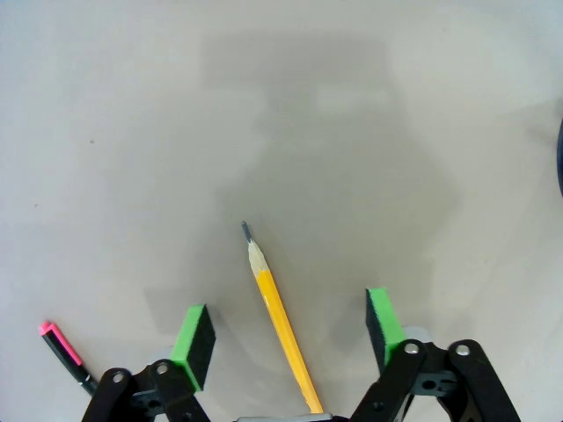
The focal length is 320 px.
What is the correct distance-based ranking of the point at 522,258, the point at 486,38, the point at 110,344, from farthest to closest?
1. the point at 110,344
2. the point at 522,258
3. the point at 486,38

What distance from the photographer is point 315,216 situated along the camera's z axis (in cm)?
14.0

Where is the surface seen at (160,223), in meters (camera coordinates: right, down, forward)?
(-0.057, 0.003, 0.142)

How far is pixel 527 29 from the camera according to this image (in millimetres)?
107

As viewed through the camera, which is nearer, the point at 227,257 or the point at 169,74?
the point at 169,74

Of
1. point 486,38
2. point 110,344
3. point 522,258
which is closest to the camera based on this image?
point 486,38

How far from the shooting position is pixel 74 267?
0.152 metres

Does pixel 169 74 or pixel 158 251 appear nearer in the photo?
pixel 169 74

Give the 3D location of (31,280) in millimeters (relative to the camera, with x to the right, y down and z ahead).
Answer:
(-161, 41, 157)

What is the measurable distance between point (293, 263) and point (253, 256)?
0.019m

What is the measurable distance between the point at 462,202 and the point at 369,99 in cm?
6.6

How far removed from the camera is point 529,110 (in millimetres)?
120

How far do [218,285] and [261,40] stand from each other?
114mm

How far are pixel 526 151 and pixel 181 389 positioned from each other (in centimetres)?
18.3

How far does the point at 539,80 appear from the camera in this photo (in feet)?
0.377

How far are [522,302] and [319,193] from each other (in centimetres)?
14.8

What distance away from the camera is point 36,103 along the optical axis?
12.5cm

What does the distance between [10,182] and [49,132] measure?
0.152ft

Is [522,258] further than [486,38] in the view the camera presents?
Yes

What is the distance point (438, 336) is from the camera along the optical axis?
0.159 meters

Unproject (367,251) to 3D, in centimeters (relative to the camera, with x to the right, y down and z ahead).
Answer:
(3.9, 1.6, 14.4)

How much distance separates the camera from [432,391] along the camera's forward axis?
91mm

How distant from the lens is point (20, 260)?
153mm
